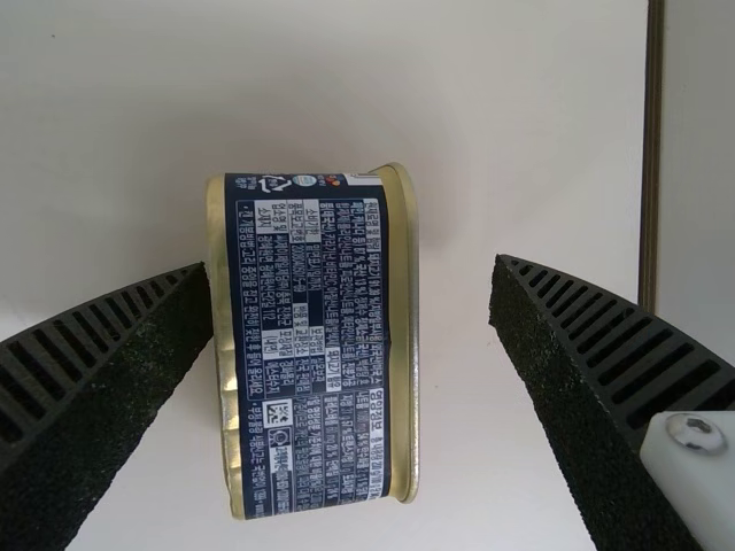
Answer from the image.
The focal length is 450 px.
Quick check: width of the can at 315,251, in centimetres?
Looks like 5.0 centimetres.
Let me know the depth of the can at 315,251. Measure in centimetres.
10.9 centimetres.
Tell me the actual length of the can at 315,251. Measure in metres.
I'd put the can at 315,251 at 0.088 metres.
